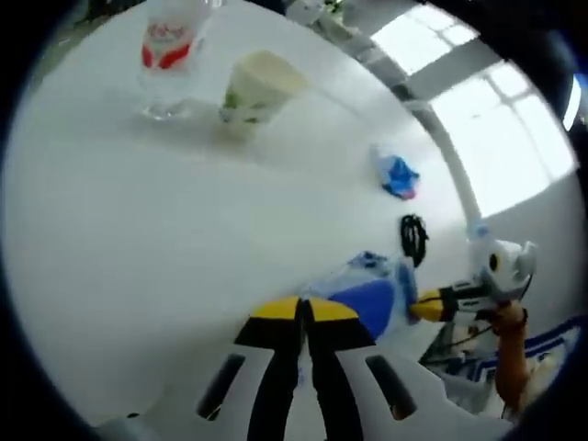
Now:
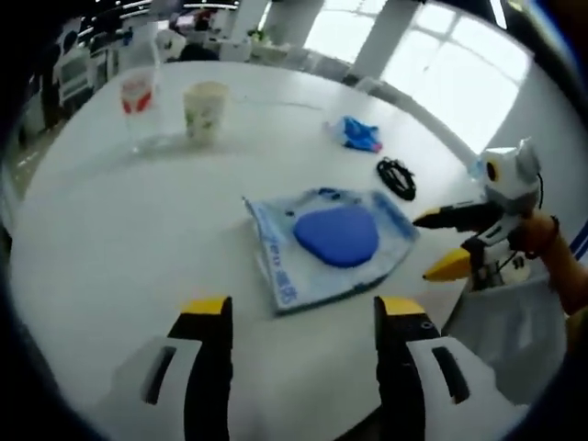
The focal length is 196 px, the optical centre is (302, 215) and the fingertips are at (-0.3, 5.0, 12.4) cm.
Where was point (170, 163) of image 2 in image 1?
[188, 153]
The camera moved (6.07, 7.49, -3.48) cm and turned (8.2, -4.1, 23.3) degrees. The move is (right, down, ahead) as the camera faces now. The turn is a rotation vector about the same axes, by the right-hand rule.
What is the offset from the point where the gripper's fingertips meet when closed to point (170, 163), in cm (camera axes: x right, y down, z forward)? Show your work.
Match in image 1: (188, 153)
Lens distortion: too large to triangulate
Depth ≈ 20.0 cm
Right of the camera ≈ -16.6 cm
Down from the camera ≈ -6.5 cm
Offset = (right, down, depth) - fingertips = (-16.6, -6.5, 20.0) - (-0.3, 5.0, 12.4) = (-16.3, -11.5, 7.6) cm
Between the fingers? no
